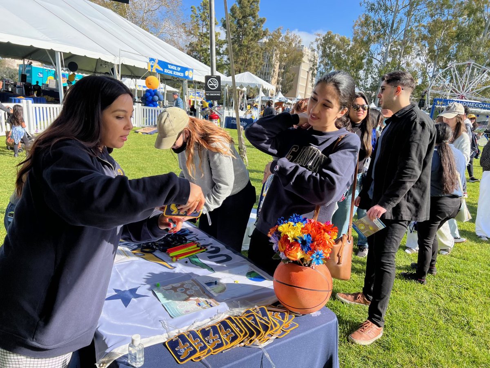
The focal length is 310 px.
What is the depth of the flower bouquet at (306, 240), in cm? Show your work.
Edge pixels: (267, 234), (337, 234)
Actual span: about 35.4 cm
Apparent span = 337 - 267 = 70 px
Depth = focal length * actual span / apparent span = 310 * 35.4 / 70 = 156.8 cm
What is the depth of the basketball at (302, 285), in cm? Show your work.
Edge pixels: (273, 287), (332, 287)
Actual span: about 30.4 cm
Apparent span = 332 - 273 = 59 px
Depth = focal length * actual span / apparent span = 310 * 30.4 / 59 = 159.7 cm
